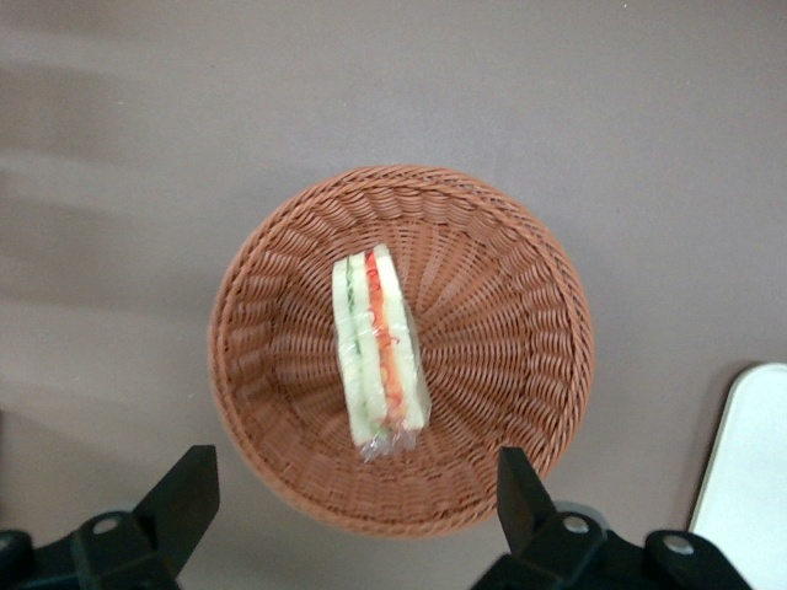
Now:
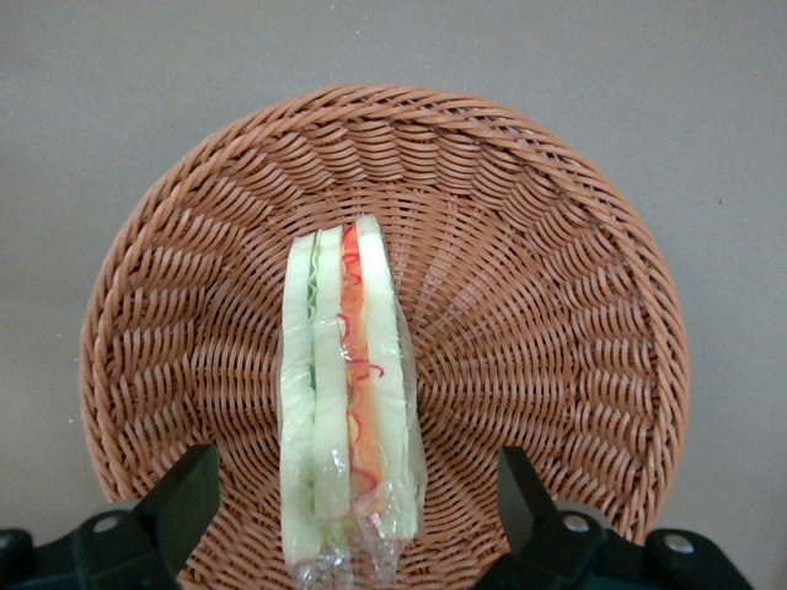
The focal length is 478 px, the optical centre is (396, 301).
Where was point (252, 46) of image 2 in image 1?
[293, 135]
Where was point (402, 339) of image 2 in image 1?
[409, 321]
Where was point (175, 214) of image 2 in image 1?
[261, 255]
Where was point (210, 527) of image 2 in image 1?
[295, 456]
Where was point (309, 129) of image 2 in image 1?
[340, 196]
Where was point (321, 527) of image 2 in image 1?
[372, 425]
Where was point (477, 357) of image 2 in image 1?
[460, 329]
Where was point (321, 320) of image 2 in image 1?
[358, 313]
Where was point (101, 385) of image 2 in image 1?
[222, 365]
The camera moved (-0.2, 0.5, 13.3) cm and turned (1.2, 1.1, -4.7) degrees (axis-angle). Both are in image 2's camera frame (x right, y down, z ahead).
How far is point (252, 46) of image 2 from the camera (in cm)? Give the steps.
Match in image 1: (293, 135)
Lens distortion: small
Without the rotation = (293, 135) rotated by (-1.2, -1.1, 4.7) degrees = (298, 137)
Disparity in y = 137 - 46 = 91 px
Pixels from centre = 137 - 301 = -164 px
Depth = (focal length * move down - pixels from centre * move ahead) / disparity = (478 * 0.5 - (-164) * 13.3) / 91 = (239 - (-2181.2)) / 91 = 2420.2 / 91 = 26.6 cm
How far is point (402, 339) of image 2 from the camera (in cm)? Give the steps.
Match in image 1: (409, 321)
Lens distortion: small
Without the rotation = (409, 321) rotated by (-1.2, -1.1, 4.7) degrees = (398, 332)
Disparity in y = 332 - 339 = -7 px, too small to triangulate
Estimated depth ≈ 21.1 cm
